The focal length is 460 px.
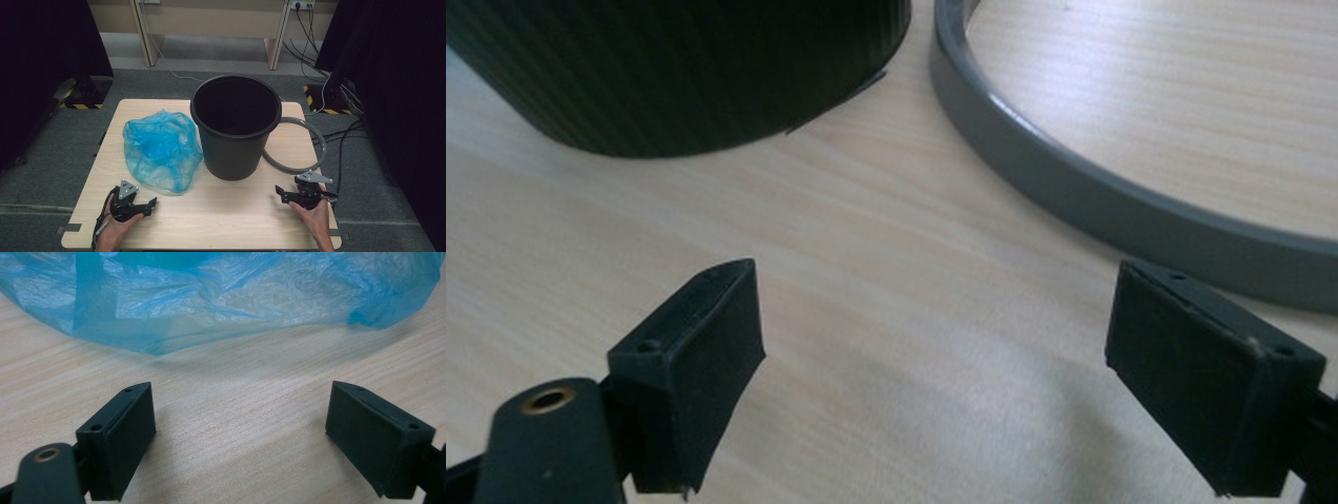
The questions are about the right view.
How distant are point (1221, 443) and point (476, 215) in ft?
0.782

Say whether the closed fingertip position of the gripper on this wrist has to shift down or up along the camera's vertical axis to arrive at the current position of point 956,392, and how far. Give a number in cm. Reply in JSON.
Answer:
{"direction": "down", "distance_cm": 3.0}

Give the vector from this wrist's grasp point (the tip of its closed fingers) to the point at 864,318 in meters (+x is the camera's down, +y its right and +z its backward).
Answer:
(0.013, -0.017, -0.023)

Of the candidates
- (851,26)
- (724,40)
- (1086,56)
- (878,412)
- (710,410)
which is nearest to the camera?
(710,410)

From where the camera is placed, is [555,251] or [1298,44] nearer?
[555,251]

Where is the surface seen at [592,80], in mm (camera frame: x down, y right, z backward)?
(-58, -101, -152)

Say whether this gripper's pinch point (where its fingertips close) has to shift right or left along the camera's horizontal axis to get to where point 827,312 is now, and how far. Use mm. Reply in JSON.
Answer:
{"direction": "left", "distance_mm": 28}

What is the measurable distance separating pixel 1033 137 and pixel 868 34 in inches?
3.33

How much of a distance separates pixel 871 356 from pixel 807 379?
0.019 m

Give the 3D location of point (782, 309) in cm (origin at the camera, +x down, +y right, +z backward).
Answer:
(1.8, -3.3, -13.9)

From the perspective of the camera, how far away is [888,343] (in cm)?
13.0

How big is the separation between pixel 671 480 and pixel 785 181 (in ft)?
0.388

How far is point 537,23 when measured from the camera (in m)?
0.136

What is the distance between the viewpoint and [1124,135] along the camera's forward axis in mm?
165

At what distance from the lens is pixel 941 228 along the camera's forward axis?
15.0 centimetres

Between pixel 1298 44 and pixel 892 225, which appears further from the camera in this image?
pixel 1298 44

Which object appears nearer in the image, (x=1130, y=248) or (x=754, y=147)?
(x=1130, y=248)

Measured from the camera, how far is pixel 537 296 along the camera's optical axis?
15.0cm

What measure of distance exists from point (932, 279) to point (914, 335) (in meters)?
0.019

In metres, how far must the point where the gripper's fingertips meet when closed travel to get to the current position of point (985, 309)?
0.029

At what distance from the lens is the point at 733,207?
164 millimetres

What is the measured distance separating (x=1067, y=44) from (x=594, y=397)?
0.691ft

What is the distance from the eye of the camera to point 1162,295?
0.079 metres

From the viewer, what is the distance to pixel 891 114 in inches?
7.21

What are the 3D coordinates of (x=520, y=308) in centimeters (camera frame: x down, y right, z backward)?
(1.8, -12.1, -14.8)

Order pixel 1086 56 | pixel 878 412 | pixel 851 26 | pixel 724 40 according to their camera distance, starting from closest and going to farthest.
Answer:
pixel 878 412 < pixel 724 40 < pixel 851 26 < pixel 1086 56

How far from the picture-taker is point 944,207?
155 millimetres
